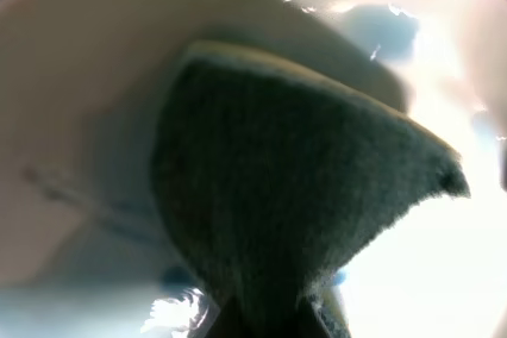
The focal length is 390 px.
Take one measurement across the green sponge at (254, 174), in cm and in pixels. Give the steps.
True size: about 5.9 cm
Opposite edges: (171, 237), (363, 94)
Size in pixels = sqrt((363 - 171)^2 + (237 - 94)^2) = 239 px
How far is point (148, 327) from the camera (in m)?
0.101
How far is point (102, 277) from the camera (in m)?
0.094
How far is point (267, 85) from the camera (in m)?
0.087
